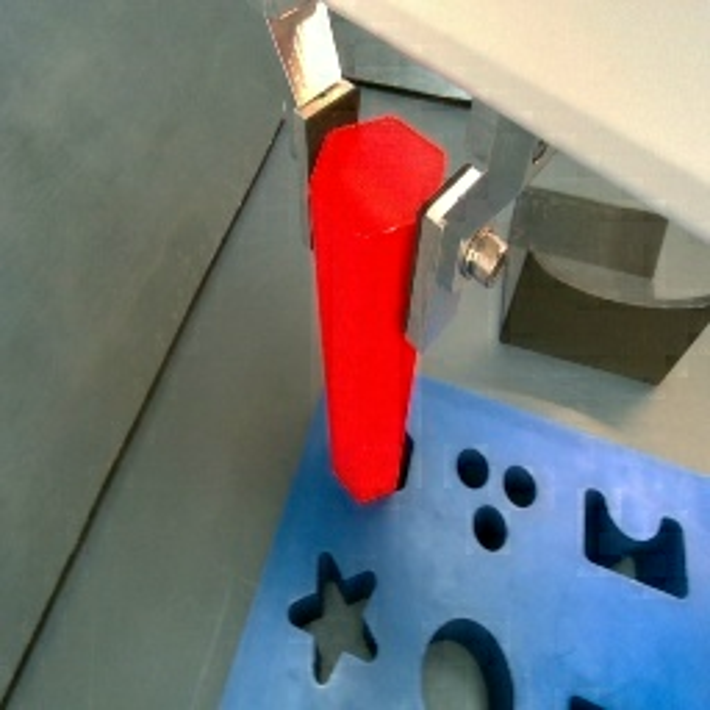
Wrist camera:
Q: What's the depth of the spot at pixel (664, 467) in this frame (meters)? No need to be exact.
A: Roughly 0.24 meters.
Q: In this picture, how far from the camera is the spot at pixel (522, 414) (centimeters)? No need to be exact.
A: Close to 26 centimeters.
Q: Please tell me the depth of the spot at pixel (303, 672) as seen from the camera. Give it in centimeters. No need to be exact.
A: It's 20 centimeters away.
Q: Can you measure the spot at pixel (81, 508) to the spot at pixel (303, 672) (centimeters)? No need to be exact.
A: Estimated: 18 centimeters.
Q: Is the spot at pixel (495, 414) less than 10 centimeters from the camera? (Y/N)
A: N
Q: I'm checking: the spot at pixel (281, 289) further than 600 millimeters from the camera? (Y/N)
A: N
